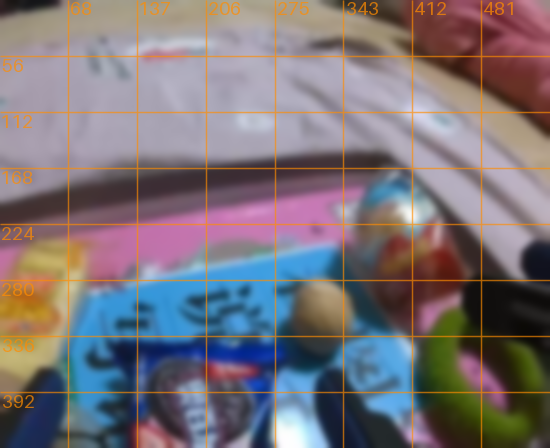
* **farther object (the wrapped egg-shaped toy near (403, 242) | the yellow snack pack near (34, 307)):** The wrapped egg-shaped toy.
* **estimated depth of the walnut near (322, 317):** 16.5 centimeters.
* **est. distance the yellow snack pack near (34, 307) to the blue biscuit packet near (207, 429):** 8.9 centimeters.
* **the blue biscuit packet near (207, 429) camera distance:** 11.8 centimeters.
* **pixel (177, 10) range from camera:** 95.5 centimeters.
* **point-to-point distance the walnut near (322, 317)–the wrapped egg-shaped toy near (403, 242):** 5.7 centimeters.
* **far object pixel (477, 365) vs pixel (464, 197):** Pixel (464, 197).
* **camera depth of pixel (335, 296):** 17.1 centimeters.
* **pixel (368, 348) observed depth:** 18.9 centimeters.
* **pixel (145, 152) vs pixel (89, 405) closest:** Pixel (89, 405).
